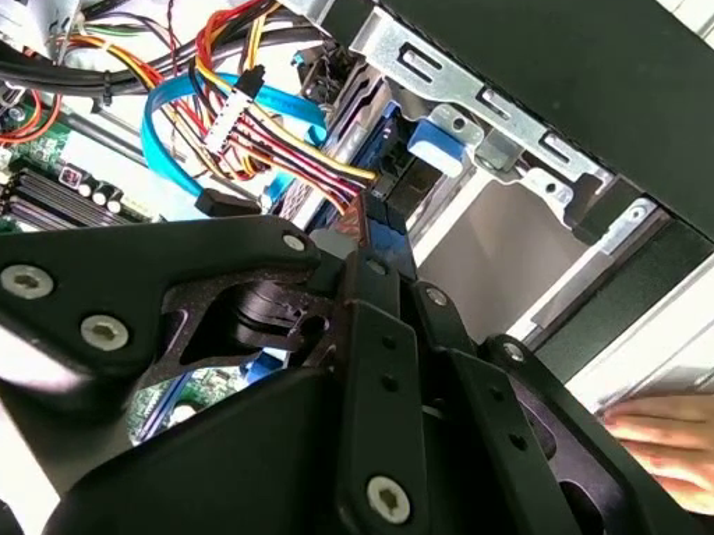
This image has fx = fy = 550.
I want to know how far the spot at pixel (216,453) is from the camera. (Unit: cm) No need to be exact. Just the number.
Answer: 7
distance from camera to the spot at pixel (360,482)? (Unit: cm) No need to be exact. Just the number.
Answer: 6
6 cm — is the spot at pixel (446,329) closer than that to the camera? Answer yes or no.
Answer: No.
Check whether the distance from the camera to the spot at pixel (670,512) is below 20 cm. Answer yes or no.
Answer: Yes.
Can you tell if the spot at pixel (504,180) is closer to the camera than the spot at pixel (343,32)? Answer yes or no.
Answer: No.
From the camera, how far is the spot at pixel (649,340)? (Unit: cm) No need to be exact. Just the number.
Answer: 41
